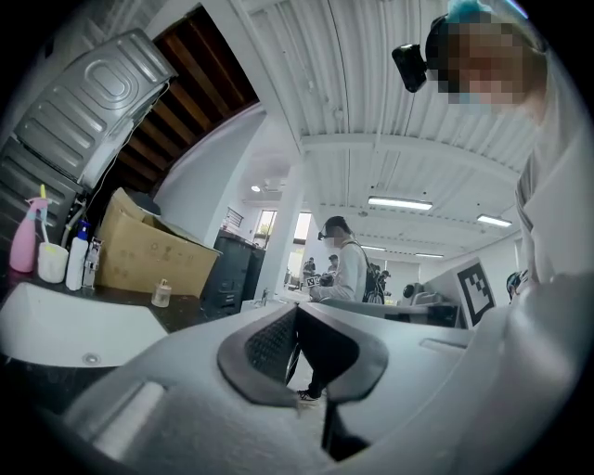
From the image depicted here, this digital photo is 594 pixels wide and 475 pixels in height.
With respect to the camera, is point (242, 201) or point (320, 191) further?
point (242, 201)

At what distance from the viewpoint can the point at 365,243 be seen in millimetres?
3990

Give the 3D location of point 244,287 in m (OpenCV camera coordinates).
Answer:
(-0.643, 0.634, 1.616)

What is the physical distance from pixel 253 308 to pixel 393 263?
185.96 inches

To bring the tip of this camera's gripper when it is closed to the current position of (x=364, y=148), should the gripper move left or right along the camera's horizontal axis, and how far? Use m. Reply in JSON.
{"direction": "right", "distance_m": 0.846}

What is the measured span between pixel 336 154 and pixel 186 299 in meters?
2.385

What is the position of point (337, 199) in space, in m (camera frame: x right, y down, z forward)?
(0.955, -0.849, 3.169)

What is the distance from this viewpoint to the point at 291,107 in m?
1.255

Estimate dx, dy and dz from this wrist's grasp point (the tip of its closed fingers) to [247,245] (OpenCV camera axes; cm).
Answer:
(-52.8, 4.6, 132.1)

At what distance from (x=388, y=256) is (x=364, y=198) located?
8.392ft

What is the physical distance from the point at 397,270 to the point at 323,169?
402.4 centimetres

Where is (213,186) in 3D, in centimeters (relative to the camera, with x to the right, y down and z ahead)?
(-69.6, -42.1, 104.5)

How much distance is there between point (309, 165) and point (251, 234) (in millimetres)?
2942

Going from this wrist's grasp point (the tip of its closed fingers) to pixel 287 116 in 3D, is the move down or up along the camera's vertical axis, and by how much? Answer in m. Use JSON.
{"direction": "up", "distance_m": 1.384}

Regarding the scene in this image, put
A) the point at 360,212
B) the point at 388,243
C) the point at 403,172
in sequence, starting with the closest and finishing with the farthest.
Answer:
the point at 403,172 → the point at 360,212 → the point at 388,243

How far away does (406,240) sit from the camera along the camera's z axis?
3.679m

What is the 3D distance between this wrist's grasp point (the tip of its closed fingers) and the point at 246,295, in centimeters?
178.8

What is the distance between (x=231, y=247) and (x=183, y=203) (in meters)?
0.659

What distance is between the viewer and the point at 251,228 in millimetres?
4389

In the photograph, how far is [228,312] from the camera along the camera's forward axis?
1.242 metres

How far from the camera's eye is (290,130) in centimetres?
144.2

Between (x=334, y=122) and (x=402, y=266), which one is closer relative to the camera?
(x=334, y=122)

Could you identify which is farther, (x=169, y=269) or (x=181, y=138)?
(x=181, y=138)

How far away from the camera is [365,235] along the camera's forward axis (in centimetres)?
409.9

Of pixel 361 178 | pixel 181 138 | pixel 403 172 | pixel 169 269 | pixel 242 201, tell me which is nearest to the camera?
pixel 169 269

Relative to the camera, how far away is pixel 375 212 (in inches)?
119.91

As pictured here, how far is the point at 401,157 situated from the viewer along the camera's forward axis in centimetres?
160.4
